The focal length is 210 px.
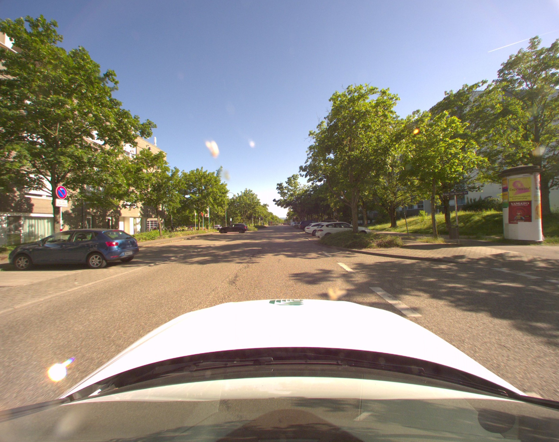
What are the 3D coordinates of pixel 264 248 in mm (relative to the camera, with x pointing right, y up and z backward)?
(-1159, -1719, -12572)

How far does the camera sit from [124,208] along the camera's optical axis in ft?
62.4

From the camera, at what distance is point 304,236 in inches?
916

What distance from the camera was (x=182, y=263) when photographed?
8415 mm

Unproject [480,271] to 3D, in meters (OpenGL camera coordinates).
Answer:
(5.91, -1.54, -6.28)

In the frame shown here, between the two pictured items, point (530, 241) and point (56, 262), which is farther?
point (530, 241)

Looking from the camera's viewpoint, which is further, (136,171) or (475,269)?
(136,171)

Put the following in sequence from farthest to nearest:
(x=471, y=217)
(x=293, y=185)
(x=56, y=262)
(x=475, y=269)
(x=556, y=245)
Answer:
(x=293, y=185)
(x=471, y=217)
(x=556, y=245)
(x=56, y=262)
(x=475, y=269)

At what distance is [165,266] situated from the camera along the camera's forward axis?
7975 mm

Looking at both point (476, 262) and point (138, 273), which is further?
point (476, 262)

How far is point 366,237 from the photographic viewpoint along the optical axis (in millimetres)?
13013

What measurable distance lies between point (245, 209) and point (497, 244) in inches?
2301

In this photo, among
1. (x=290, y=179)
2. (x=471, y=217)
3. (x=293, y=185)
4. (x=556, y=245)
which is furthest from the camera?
(x=293, y=185)

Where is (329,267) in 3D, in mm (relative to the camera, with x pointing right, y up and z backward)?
(1585, -1596, -7171)

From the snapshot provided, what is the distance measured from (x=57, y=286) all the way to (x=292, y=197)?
48559 mm

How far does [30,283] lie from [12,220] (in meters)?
14.2

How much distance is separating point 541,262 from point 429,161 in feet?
21.9

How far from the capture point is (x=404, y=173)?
14379 mm

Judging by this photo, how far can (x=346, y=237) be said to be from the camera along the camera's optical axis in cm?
1243

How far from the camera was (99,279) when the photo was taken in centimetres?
615

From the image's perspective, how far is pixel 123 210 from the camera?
75.8 ft

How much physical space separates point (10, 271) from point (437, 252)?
1604 cm

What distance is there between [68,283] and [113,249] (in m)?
2.18
